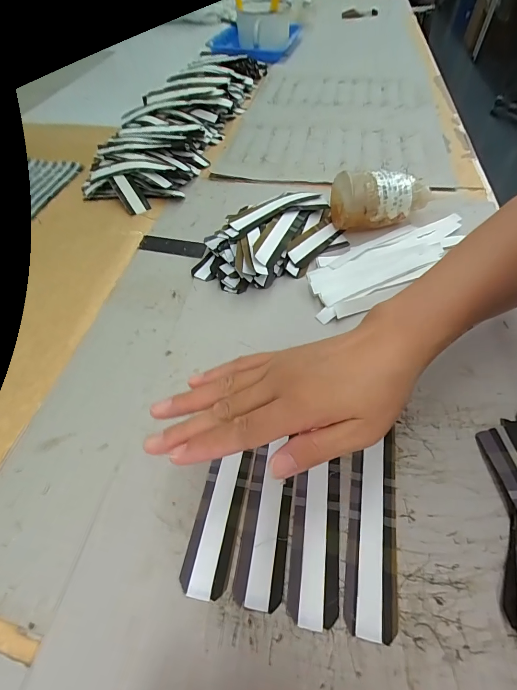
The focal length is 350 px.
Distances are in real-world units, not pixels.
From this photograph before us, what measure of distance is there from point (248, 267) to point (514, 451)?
0.280 m

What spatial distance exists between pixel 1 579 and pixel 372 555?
24.8 centimetres

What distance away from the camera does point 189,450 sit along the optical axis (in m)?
0.196

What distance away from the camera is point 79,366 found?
1.112 ft

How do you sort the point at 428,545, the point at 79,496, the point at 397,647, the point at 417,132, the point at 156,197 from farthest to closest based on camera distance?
the point at 417,132 → the point at 156,197 → the point at 79,496 → the point at 428,545 → the point at 397,647

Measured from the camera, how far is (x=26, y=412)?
30.8 centimetres

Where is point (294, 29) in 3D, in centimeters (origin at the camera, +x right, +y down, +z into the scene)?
(9.2, -80.1, 88.8)

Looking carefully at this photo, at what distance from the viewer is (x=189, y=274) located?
1.341 ft

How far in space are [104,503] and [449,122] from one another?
75.9 centimetres

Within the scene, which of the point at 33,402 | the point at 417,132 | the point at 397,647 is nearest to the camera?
the point at 397,647

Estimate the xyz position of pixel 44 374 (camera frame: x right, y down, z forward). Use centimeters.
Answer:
(-20.4, 2.8, 33.2)

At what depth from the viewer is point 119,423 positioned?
0.299m

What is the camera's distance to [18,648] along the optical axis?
0.691 ft

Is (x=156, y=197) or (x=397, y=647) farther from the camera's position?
(x=156, y=197)

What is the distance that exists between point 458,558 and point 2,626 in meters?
0.292

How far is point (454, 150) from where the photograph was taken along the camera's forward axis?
0.551 metres

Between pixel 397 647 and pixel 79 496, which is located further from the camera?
pixel 79 496

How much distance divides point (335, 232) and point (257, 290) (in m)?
0.132

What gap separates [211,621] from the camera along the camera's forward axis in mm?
215

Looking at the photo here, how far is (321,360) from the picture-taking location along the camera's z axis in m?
0.212

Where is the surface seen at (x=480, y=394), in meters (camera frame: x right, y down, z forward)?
(0.189, 0.042, 0.298)

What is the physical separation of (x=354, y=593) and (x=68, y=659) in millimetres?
174

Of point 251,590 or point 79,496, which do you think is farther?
point 79,496
